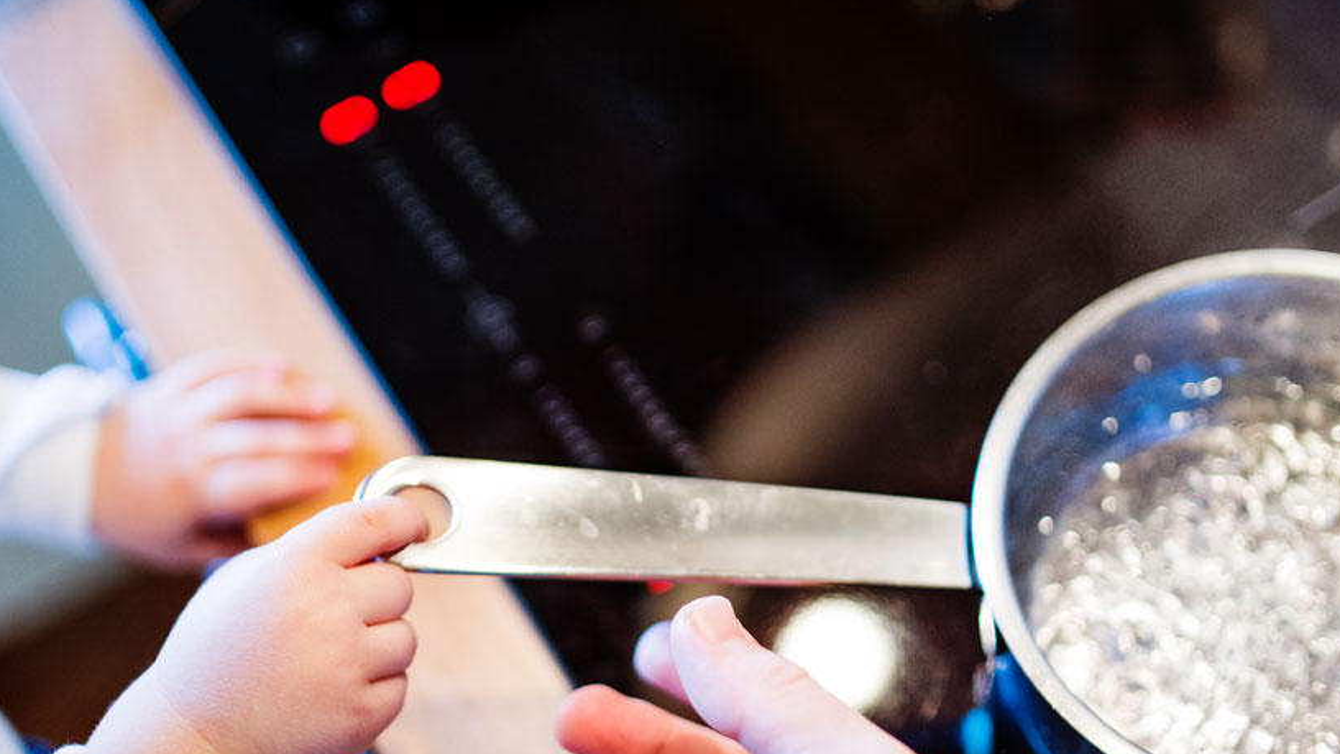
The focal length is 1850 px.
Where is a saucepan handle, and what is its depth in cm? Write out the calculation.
Location: (675, 524)
Endpoints: (355, 495), (964, 549)
Size in the image = sqrt((964 - 355)^2 + (549 - 495)^2) = 611 px
Physical size: about 15.0 cm
Distance = focal length * physical size / size in the image = 1850 * 15.0 / 611 = 45.4 cm
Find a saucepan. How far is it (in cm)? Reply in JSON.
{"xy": [1196, 547], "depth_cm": 48.0}
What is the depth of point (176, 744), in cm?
44.8
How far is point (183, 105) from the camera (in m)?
0.561
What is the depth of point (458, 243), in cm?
55.0
